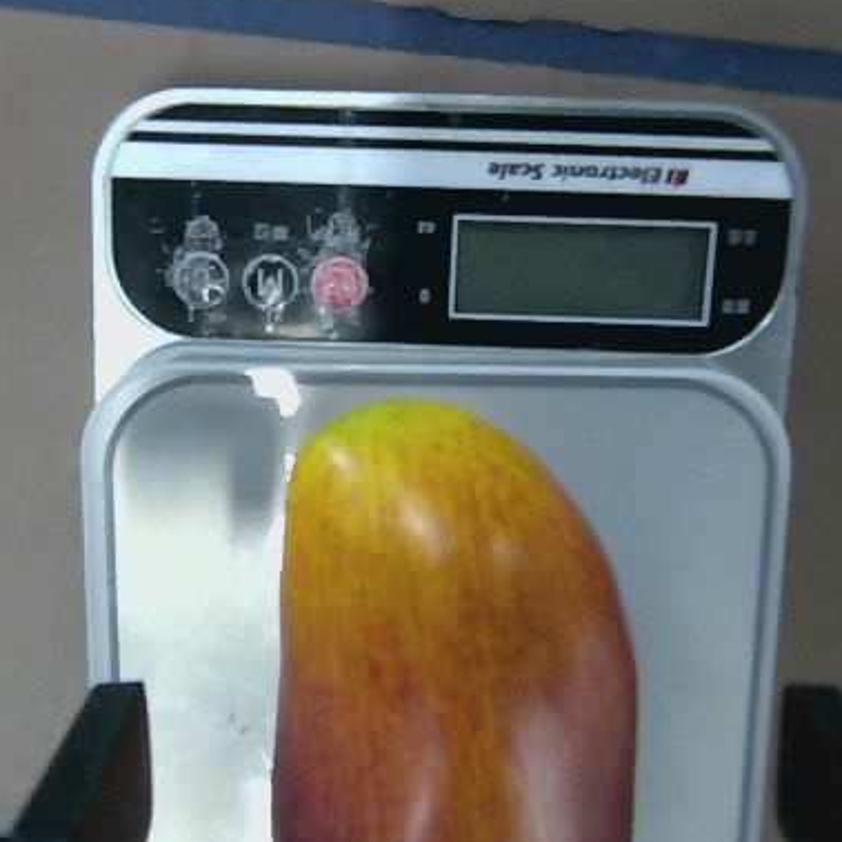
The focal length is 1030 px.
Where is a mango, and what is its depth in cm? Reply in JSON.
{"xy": [449, 665], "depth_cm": 16.1}
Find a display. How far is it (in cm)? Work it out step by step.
Pixel: (580, 267)
Edge pixels: (452, 267), (712, 276)
Size in pixels = sqrt((712 - 452)^2 + (276 - 267)^2) = 260 px
True size: about 5.6 cm
Depth = focal length * true size / size in pixels = 1030 * 5.6 / 260 = 22.2 cm
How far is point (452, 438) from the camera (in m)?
0.183
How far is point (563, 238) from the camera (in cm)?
22.2
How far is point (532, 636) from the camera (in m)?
0.164
